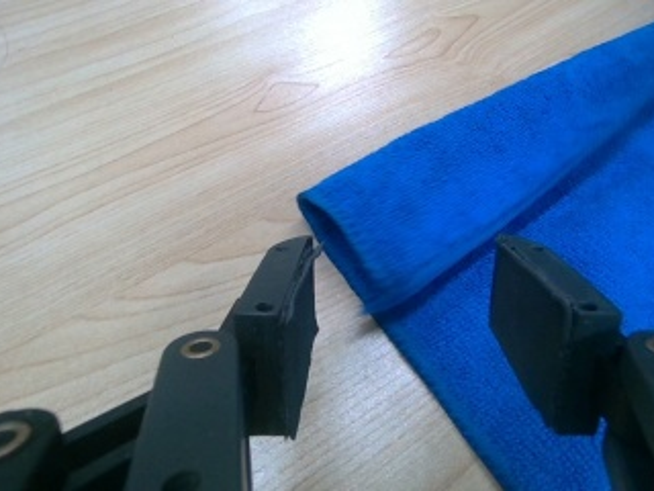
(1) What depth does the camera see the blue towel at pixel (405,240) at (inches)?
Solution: 5.1 in.
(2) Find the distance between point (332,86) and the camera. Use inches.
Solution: 7.8 in.
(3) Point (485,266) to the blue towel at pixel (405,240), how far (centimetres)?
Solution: 3.1 cm.
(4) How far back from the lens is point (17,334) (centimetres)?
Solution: 14.1 cm.
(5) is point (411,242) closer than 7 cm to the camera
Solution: No.
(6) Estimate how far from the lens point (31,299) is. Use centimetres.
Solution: 14.7 cm.
